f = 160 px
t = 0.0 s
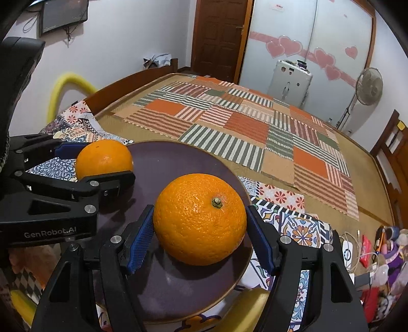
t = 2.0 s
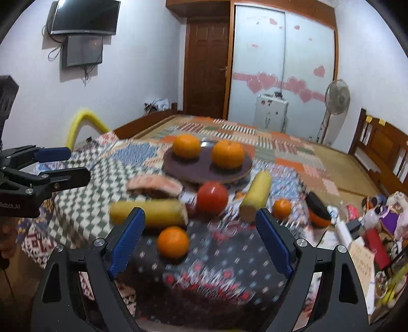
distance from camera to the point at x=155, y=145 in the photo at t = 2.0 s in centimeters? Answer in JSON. {"result_cm": 44.6}
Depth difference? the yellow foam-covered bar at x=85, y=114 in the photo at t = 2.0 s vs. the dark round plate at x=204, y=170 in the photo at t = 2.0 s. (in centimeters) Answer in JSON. {"result_cm": 72.2}
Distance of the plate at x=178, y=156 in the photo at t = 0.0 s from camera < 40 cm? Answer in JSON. {"result": true}
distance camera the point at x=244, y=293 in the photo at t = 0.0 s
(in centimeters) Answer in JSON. {"result_cm": 9.2}
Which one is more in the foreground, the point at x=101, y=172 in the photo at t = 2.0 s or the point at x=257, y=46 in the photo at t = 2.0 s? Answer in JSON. {"result": "point at x=101, y=172 in the photo at t = 2.0 s"}
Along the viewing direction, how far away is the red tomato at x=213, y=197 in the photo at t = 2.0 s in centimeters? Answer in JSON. {"result_cm": 21.3}
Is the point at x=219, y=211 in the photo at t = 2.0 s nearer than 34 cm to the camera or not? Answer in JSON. {"result": true}
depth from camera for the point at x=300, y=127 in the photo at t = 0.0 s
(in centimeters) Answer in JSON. {"result_cm": 71.6}
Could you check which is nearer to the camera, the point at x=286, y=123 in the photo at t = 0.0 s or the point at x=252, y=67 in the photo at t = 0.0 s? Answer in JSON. {"result": "point at x=286, y=123 in the photo at t = 0.0 s"}
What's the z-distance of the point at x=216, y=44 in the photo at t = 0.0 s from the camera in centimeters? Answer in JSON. {"result_cm": 188.6}
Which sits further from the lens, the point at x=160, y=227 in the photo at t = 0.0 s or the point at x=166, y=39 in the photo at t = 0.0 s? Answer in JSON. {"result": "point at x=166, y=39 in the photo at t = 0.0 s"}
